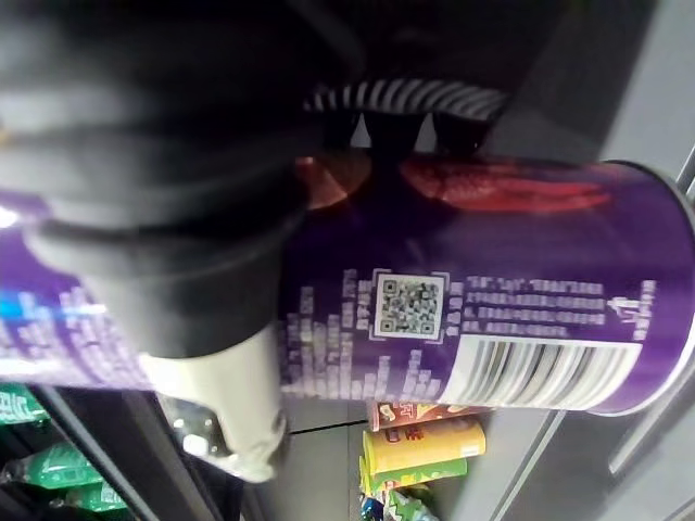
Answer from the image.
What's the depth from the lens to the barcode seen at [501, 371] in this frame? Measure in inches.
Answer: Around 3.2 inches
